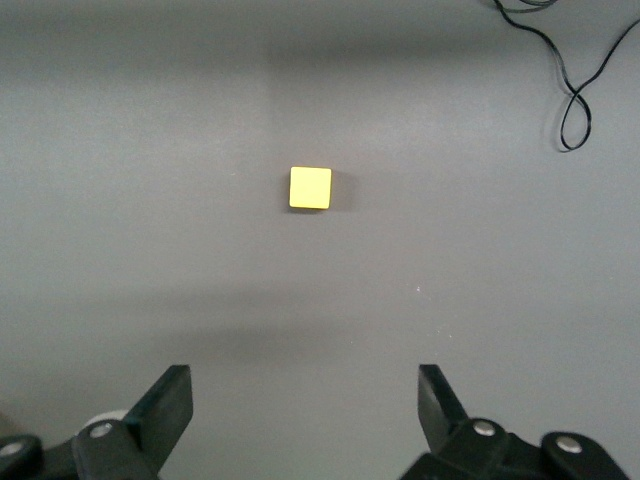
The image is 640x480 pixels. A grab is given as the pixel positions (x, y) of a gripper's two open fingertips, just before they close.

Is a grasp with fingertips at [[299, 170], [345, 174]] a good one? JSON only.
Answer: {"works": false, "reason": "finger_hits_object"}

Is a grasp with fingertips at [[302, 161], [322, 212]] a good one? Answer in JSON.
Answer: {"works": true}

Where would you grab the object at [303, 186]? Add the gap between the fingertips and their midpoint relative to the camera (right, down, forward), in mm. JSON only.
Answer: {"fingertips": [[286, 185], [338, 188]], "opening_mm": 70, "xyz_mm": [-14, -73, 520]}

